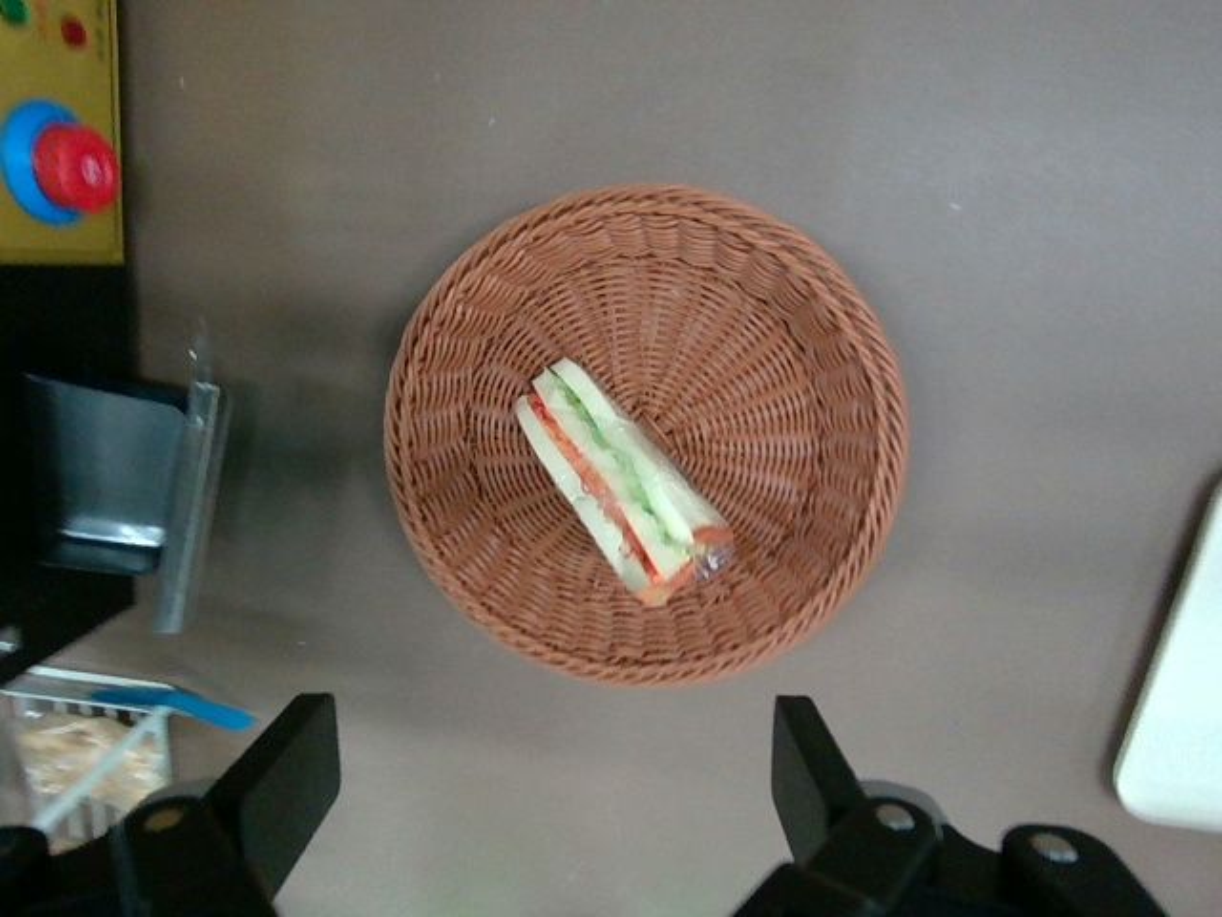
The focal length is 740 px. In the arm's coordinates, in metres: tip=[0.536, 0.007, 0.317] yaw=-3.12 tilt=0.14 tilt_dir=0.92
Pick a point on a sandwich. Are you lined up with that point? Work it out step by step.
Sandwich: pixel (621, 484)
Going straight down, the gripper lands at: (630, 442)
Offset right in the picture ≈ -0.003 m
Offset up in the picture ≈ -0.018 m
Picture right, in the arm's axes = (cos(yaw), sin(yaw)) = (cos(-3.12), sin(-3.12)) = (-1.000, -0.022)
Picture up, in the arm's axes = (-sin(yaw), cos(yaw)) = (0.022, -1.000)
Move = offset right · picture right + offset up · picture up = -0.003 · (-1.000, -0.022) + (-0.018) · (0.022, -1.000) = (0.003, 0.018) m
Goal = tip + move = (0.536, 0.007) + (0.003, 0.018) = (0.539, 0.025) m
Distance to move = √(0.003² + 0.018²) = 0.018 m
Lined up (within 0.02 m)? 0.018 < 0.02, so yes
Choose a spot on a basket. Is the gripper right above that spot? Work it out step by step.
Basket: pixel (461, 287)
Going straight down, the gripper lands at: (630, 442)
Offset right in the picture ≈ -0.091 m
Offset up in the picture ≈ 0.081 m
Picture right, in the arm's axes = (cos(yaw), sin(yaw)) = (cos(-3.12), sin(-3.12)) = (-1.000, -0.022)
Picture up, in the arm's axes = (-sin(yaw), cos(yaw)) = (0.022, -1.000)
Move = offset right · picture right + offset up · picture up = -0.091 · (-1.000, -0.022) + 0.081 · (0.022, -1.000) = (0.093, -0.079) m
Goal = tip + move = (0.536, 0.007) + (0.093, -0.079) = (0.629, -0.072) m
Distance to move = √(0.093² + (-0.079)²) = 0.122 m
Lined up (within 0.02 m)? 0.122 ≥ 0.02, so no
